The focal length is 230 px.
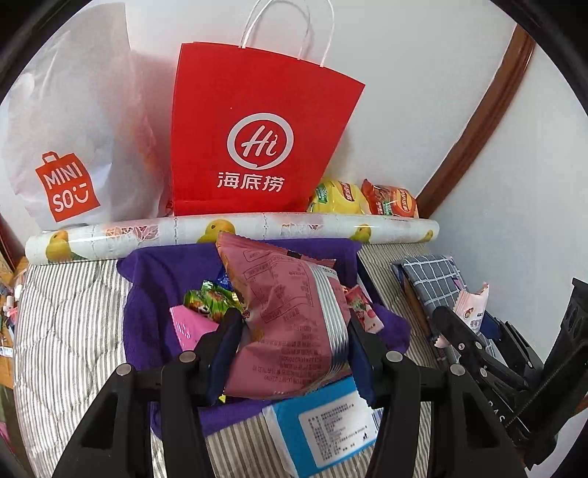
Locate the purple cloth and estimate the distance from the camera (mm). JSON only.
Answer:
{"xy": [154, 294], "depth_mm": 230}

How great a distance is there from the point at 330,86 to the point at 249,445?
1.380 feet

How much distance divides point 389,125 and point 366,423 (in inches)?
20.73

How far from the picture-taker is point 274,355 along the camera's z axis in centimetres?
8.5

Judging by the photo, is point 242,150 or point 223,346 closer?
point 223,346

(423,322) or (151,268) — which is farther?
(423,322)

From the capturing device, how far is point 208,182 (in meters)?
0.287

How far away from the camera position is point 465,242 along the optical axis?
1.719 ft

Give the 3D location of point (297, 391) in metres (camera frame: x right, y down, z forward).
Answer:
(0.003, 0.059, 0.085)

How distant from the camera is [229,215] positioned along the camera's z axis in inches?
11.55

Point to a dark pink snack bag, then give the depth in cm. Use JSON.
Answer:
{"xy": [287, 320], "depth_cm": 9.2}

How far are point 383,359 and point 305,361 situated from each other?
0.032m

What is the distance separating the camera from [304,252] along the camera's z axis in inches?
13.61

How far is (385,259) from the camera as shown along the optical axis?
0.440 meters

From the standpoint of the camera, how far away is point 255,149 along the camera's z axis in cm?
26.2

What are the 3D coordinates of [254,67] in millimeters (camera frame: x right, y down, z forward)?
(-37, -196, 174)

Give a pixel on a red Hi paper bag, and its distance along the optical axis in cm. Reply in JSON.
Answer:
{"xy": [257, 136], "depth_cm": 24.8}

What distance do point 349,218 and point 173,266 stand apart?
0.941 ft

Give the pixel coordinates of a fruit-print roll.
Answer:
(235, 230)

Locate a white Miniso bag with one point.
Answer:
[70, 140]

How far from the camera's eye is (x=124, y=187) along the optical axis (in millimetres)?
220
